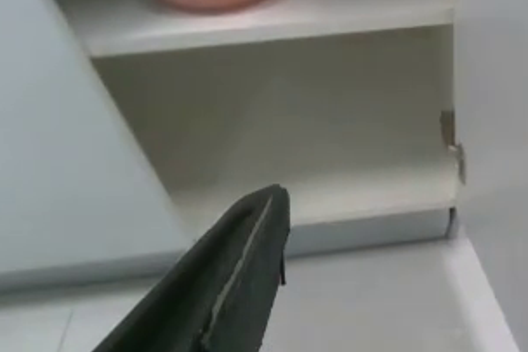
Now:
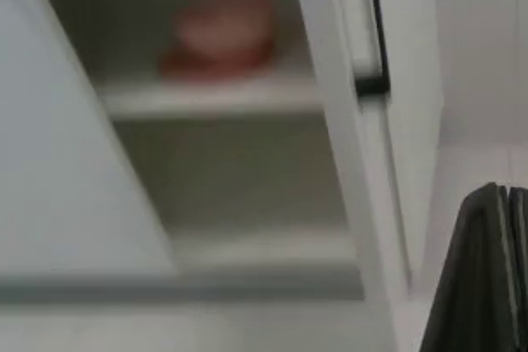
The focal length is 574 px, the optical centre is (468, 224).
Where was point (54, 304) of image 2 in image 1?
[14, 298]
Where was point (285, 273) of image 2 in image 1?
[314, 228]
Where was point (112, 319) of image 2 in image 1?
[101, 308]
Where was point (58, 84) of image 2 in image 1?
[13, 15]
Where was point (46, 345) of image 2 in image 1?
out of view
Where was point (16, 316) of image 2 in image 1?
out of view
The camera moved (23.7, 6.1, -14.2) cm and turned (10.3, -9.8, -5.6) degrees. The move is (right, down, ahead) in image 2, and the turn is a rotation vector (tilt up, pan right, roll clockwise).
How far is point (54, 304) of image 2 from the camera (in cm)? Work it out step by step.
In image 1: (14, 298)
Lens distortion: too large to triangulate
Estimated depth: about 107.2 cm
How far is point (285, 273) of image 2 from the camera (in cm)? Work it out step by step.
In image 1: (314, 228)
Lens distortion: small
Without the rotation = (314, 228) rotated by (-10.3, 9.8, 5.6) degrees = (409, 321)
Disparity in x = 409 - 285 = 124 px
Pixels from centre = 409 - 468 = -59 px
Depth = (focal length * move right - pixels from centre * move ahead) / disparity = (574 * 23.7 - (-59) * (-14.2)) / 124 = (13603.8 - 837.8) / 124 = 12766 / 124 = 103.0 cm
